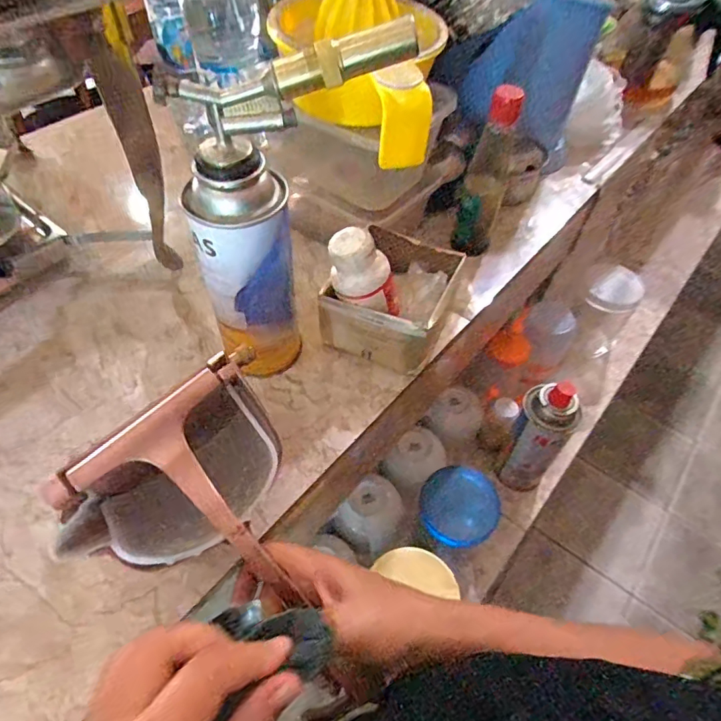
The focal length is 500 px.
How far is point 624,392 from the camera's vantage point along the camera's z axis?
1.762m

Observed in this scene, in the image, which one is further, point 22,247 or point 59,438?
point 22,247

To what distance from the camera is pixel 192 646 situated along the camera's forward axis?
228 mm

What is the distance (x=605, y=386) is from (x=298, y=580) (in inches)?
25.90

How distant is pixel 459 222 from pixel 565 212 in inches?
5.86

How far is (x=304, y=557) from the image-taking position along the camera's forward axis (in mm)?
331

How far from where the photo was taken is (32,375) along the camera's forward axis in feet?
1.362

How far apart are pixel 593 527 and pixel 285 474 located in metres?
1.334

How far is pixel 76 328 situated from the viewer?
1.461ft

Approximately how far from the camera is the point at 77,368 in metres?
0.420

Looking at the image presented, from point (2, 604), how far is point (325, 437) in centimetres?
22.9

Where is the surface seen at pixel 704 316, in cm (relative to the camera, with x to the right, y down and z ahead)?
(139.6, -17.7, 203.6)

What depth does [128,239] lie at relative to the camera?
20.66 inches

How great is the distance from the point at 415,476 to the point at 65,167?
0.573 m

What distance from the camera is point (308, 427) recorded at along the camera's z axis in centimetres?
39.8

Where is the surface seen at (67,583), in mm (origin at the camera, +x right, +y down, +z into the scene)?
(-187, 142, 320)

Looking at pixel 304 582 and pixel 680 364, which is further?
pixel 680 364

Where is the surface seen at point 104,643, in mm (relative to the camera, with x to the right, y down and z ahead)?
(-154, 171, 302)

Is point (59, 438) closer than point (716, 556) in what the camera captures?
Yes

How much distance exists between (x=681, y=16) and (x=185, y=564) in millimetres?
997

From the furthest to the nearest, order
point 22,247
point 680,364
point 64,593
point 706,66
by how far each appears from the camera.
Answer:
point 680,364, point 706,66, point 22,247, point 64,593

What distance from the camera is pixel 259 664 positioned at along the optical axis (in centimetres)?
22.9

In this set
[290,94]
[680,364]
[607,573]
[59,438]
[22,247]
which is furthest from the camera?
[680,364]
